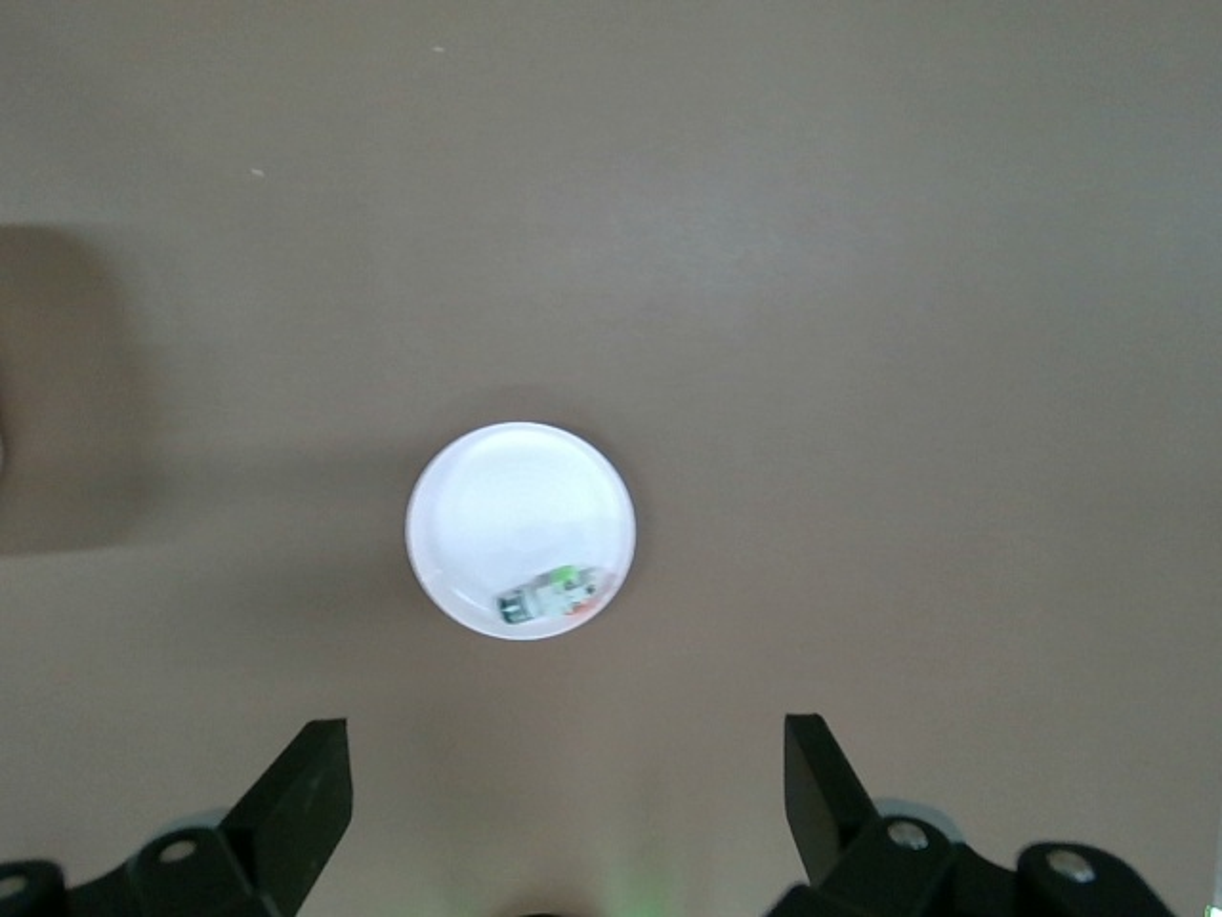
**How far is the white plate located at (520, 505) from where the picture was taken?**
approx. 61.8cm

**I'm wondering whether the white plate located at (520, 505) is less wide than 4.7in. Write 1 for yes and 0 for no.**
0

